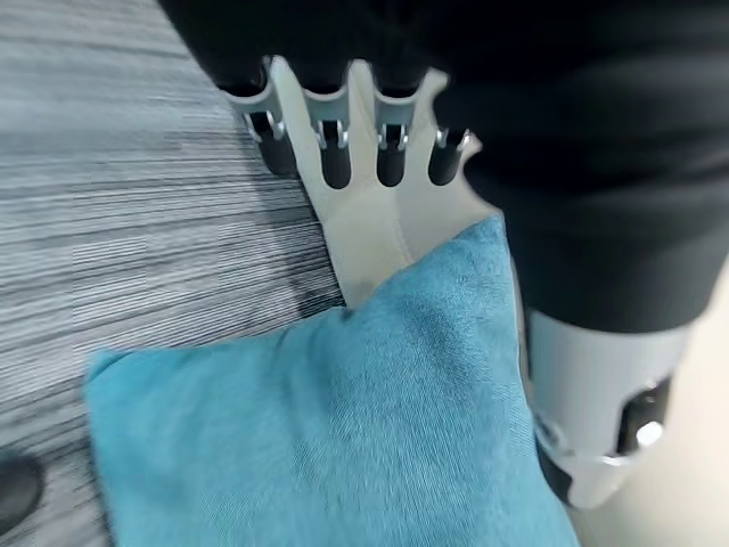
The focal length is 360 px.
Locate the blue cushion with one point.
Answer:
(332, 433)

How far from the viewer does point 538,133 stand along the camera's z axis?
1.99 inches

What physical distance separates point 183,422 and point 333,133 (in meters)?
0.27

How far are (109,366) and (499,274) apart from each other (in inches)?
19.27

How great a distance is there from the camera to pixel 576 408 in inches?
2.70

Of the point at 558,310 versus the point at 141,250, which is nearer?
the point at 558,310

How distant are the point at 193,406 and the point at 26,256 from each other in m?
0.36

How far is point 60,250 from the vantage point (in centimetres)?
48.6

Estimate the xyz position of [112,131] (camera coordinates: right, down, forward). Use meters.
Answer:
(-0.414, -0.258, 0.569)

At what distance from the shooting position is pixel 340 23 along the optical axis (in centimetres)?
6.5

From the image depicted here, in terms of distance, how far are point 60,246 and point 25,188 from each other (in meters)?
0.10

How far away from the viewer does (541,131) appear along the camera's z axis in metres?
0.05

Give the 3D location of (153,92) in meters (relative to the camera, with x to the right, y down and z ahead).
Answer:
(-0.378, -0.347, 0.617)

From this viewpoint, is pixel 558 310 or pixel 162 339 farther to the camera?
pixel 162 339

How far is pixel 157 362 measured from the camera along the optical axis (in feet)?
1.34

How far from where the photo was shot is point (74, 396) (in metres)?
0.43

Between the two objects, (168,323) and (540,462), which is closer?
(540,462)

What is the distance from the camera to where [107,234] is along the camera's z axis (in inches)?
20.52
